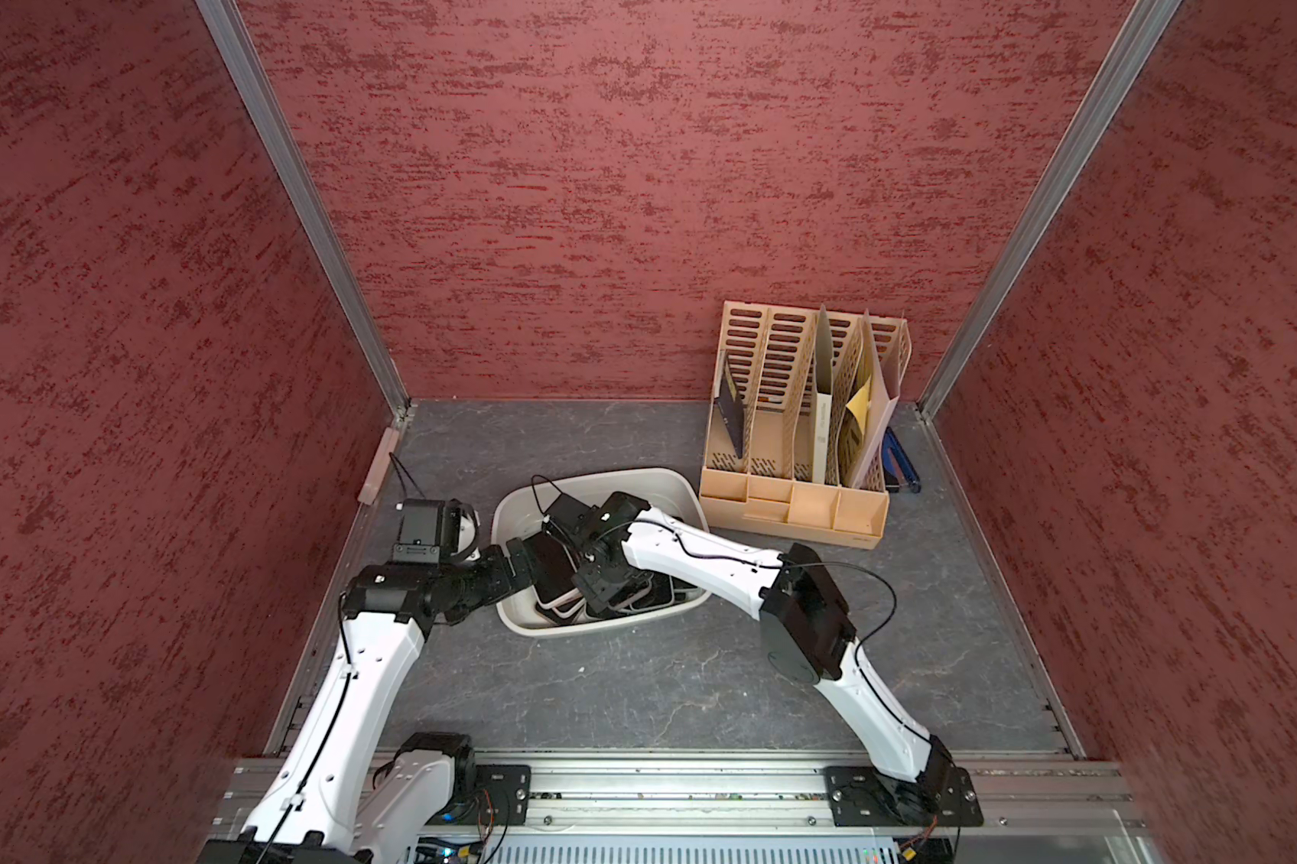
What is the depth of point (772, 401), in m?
1.245
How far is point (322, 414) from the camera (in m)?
0.976
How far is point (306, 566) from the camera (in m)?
0.941
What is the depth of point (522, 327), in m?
1.119
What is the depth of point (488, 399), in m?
1.253
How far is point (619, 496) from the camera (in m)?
0.690
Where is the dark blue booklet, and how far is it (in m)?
(728, 401), 1.120 m
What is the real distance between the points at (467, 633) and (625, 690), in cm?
27.4
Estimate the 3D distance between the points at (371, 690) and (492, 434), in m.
0.765
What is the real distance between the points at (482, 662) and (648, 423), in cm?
58.3
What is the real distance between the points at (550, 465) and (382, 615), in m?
0.624
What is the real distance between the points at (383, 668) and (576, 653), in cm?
45.0
